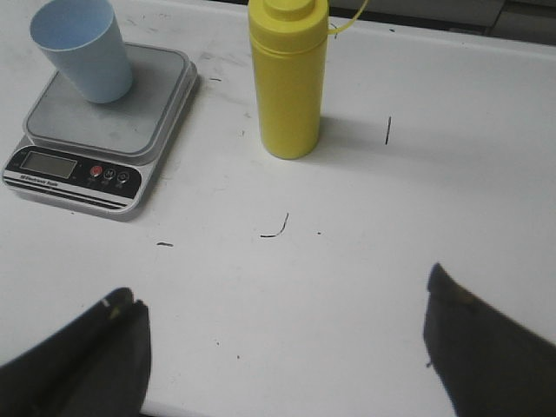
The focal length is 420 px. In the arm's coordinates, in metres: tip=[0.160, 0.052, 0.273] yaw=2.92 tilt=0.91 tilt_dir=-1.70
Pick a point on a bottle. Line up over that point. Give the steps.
Bottle: pixel (288, 29)
Going straight down, the gripper lands at: (324, 408)
Gap right in the picture ≈ 0.000 m
Gap up in the picture ≈ 0.223 m
Picture right, in the arm's axes = (cos(yaw), sin(yaw)) = (cos(2.92), sin(2.92)) = (-0.976, 0.220)
Picture up, in the arm's axes = (-sin(yaw), cos(yaw)) = (-0.220, -0.976)
Move = gap right * picture right + gap up * picture up = 0.000 * (-0.976, 0.220) + 0.223 * (-0.220, -0.976) = (-0.049, -0.218) m
Target = tip + move = (0.160, 0.052) + (-0.049, -0.218) = (0.111, -0.166) m
Length of the move = sqrt((-0.049)^2 + (-0.218)^2) = 0.223 m
Lined up to begin with (within 0.02 m)? 0.223 >= 0.02, so no
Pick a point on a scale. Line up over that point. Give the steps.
Scale: pixel (85, 156)
Going straight down, the gripper lands at: (324, 408)
Gap right in the picture ≈ -0.220 m
Gap up in the picture ≈ 0.230 m
Picture right, in the arm's axes = (cos(yaw), sin(yaw)) = (cos(2.92), sin(2.92)) = (-0.976, 0.220)
Picture up, in the arm's axes = (-sin(yaw), cos(yaw)) = (-0.220, -0.976)
Move = gap right * picture right + gap up * picture up = -0.220 * (-0.976, 0.220) + 0.230 * (-0.220, -0.976) = (0.164, -0.273) m
Target = tip + move = (0.160, 0.052) + (0.164, -0.273) = (0.324, -0.221) m
Length of the move = sqrt(0.164^2 + (-0.273)^2) = 0.318 m
Lined up to begin with (within 0.02 m)? 0.318 >= 0.02, so no
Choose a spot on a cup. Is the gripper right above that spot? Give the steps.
Cup: pixel (76, 32)
Going straight down, the gripper lands at: (324, 408)
Gap right in the picture ≈ -0.206 m
Gap up in the picture ≈ 0.318 m
Picture right, in the arm's axes = (cos(yaw), sin(yaw)) = (cos(2.92), sin(2.92)) = (-0.976, 0.220)
Picture up, in the arm's axes = (-sin(yaw), cos(yaw)) = (-0.220, -0.976)
Move = gap right * picture right + gap up * picture up = -0.206 * (-0.976, 0.220) + 0.318 * (-0.220, -0.976) = (0.131, -0.356) m
Target = tip + move = (0.160, 0.052) + (0.131, -0.356) = (0.291, -0.304) m
Length of the move = sqrt(0.131^2 + (-0.356)^2) = 0.379 m
Lined up (within 0.02 m)? 0.379 >= 0.02, so no
